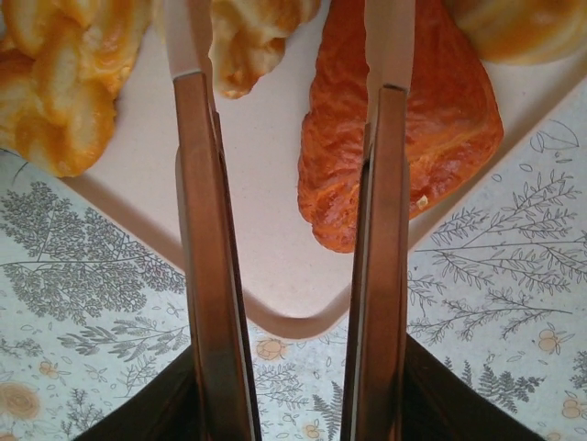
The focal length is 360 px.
On a centred gripper, which side is a bumper pad against the croissant at 449,129 least needed, right or left? Answer: Left.
If this photo were mirrored by mistake, on which side of the braided roll at 64,87 would the croissant at 449,129 appear, left or right? Answer: Left.
Is the braided roll at 64,87 farther from the right or left edge of the photo? Answer: Right.
